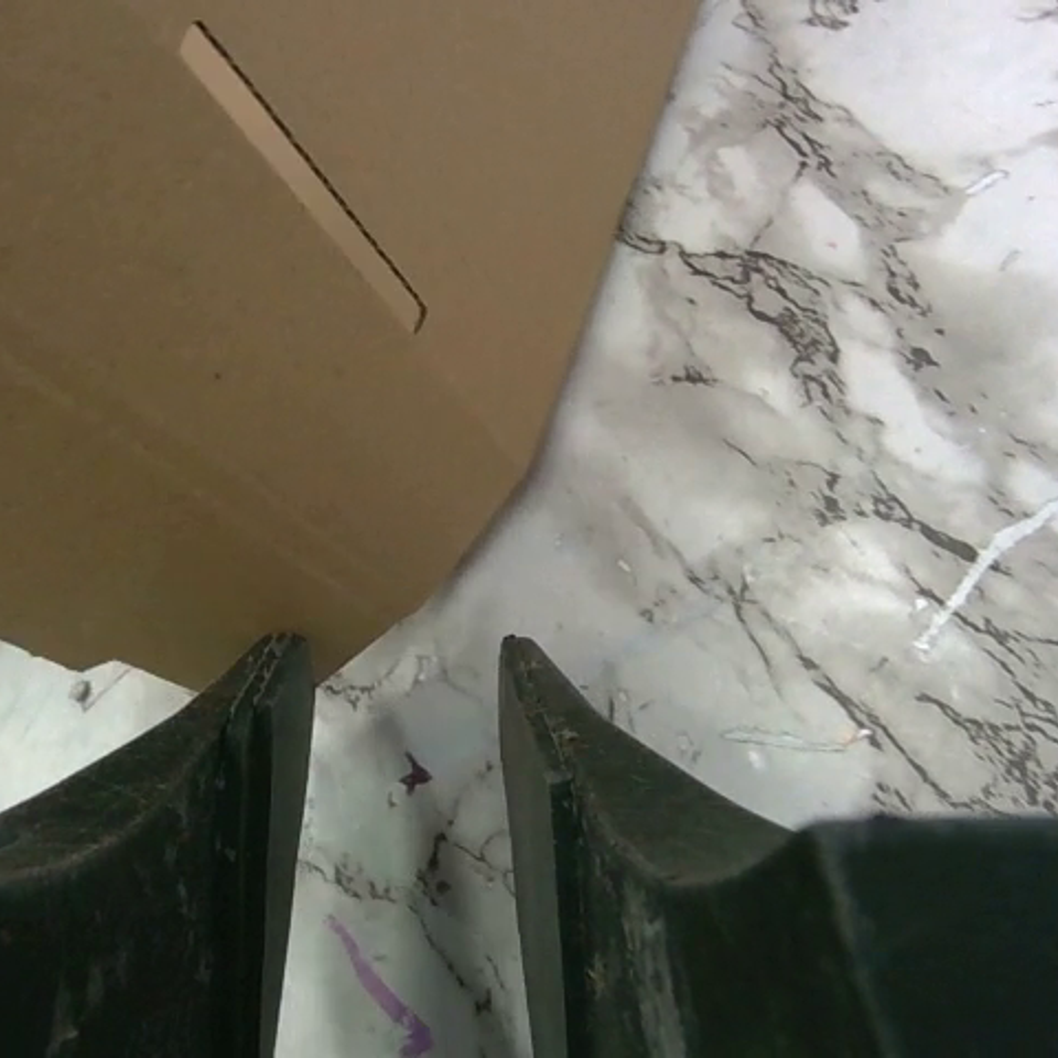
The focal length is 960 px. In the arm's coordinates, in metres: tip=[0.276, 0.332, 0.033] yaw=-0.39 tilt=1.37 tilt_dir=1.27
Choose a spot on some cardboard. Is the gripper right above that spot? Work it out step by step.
Cardboard: at (82, 287)
Spot straight below the gripper: (453, 692)
Gap right in the image ≈ -0.006 m
Gap up in the image ≈ 0.021 m
Image right, in the arm's axes = (cos(yaw), sin(yaw)) = (cos(-0.39), sin(-0.39)) = (0.925, -0.380)
Image up, in the arm's axes = (-sin(yaw), cos(yaw)) = (0.380, 0.925)
Move = gap right × image right + gap up × image up = -0.006 × (0.925, -0.380) + 0.021 × (0.380, 0.925) = (0.002, 0.022) m
Target = tip + move = (0.276, 0.332) + (0.002, 0.022) = (0.278, 0.354) m
Length of the move = √(0.002² + 0.022²) = 0.022 m
Lined up (within 0.02 m)? 0.022 ≥ 0.02, so no
